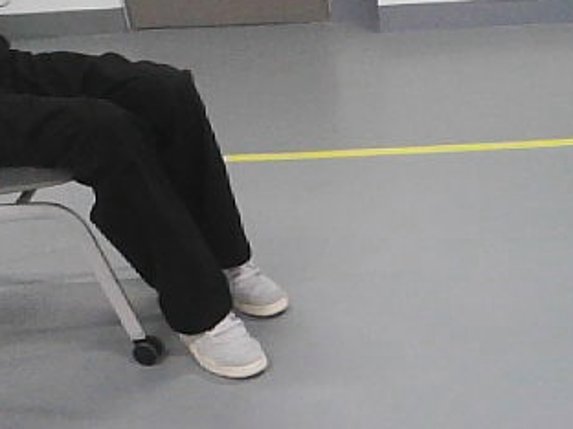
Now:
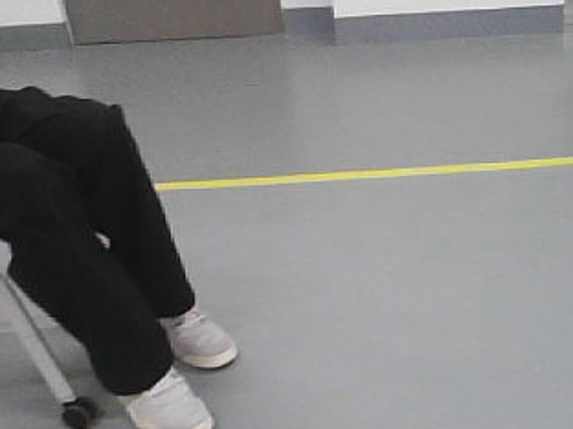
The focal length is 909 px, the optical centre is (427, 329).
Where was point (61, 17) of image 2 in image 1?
[120, 4]
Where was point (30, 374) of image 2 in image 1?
[106, 317]
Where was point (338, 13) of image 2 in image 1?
[382, 1]
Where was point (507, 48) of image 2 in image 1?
[545, 36]
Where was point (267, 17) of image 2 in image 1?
[313, 4]
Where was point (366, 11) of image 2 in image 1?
[409, 0]
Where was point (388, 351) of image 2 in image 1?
[427, 305]
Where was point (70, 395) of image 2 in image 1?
[141, 333]
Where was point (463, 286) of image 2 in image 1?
[498, 250]
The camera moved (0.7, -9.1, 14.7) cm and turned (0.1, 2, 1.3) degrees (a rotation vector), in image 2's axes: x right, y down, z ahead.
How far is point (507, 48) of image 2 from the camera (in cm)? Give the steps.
Match in image 1: (545, 36)
Lens distortion: small
Without the rotation = (545, 36) rotated by (-0.1, -2, -1.3) degrees = (506, 37)
Shift in y = 37 - 48 = -11 px
Pixels from centre = 37 - 329 = -292 px
Depth = (focal length * move down - pixels from centre * move ahead) / shift = (909 * (-9.1) - (-292) * 14.7) / (-11) = (-8271.9 - (-4292.4)) / (-11) = -3979.5 / (-11) = 361.8 cm
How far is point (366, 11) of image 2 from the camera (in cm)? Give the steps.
Match in image 1: (409, 0)
Lens distortion: small
Without the rotation = (409, 0) rotated by (-0.1, -2, -1.3) degrees = (370, 2)
Shift in y = 2 - 11 = -9 px, too small to triangulate
Depth ~ 380.2 cm
